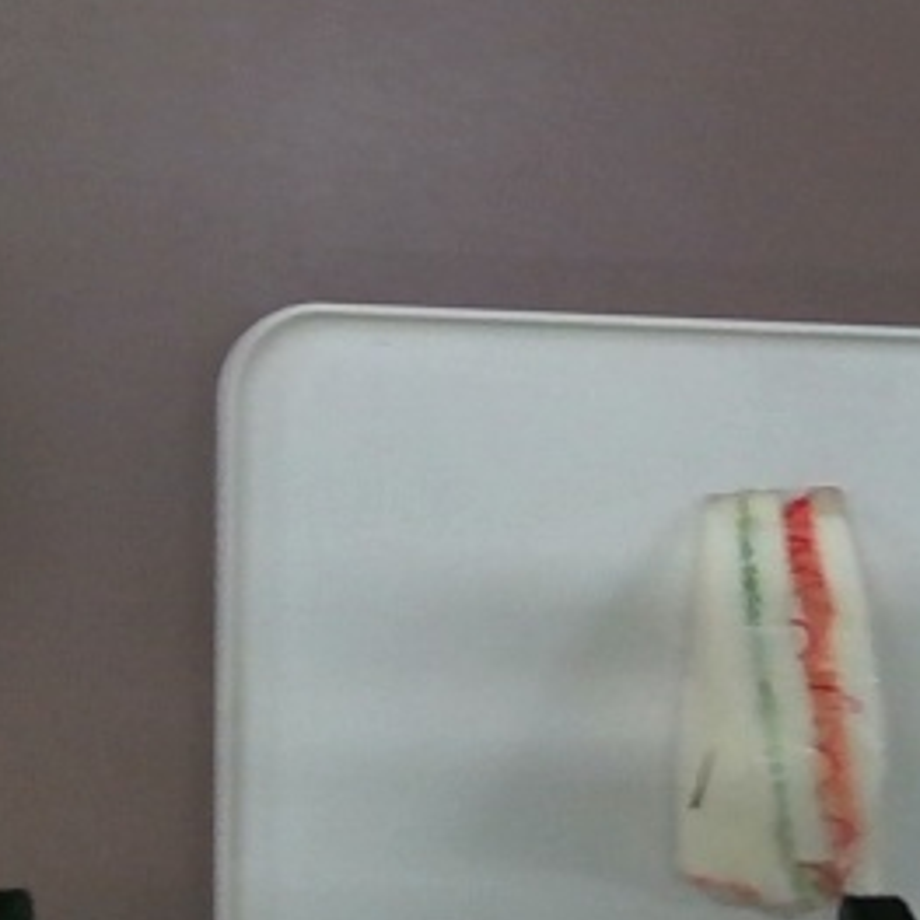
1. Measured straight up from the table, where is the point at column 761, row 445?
0.000 metres
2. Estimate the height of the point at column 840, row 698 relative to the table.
0.052 metres
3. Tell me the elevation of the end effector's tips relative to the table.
0.320 metres
